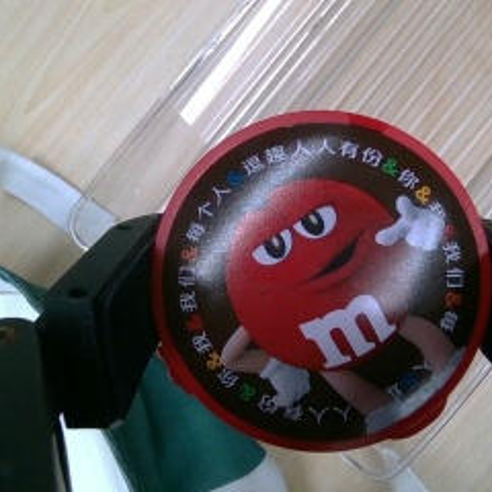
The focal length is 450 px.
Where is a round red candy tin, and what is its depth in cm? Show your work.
Location: (322, 261)
Edge pixels: (320, 111), (320, 449)
Size in the image = 449 - 111 = 338 px
Physical size: about 5.7 cm
Distance from the camera = focal length * physical size / size in the image = 450 * 5.7 / 338 = 7.6 cm
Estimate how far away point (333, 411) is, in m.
0.075
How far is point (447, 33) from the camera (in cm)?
24.5
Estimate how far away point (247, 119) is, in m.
0.246
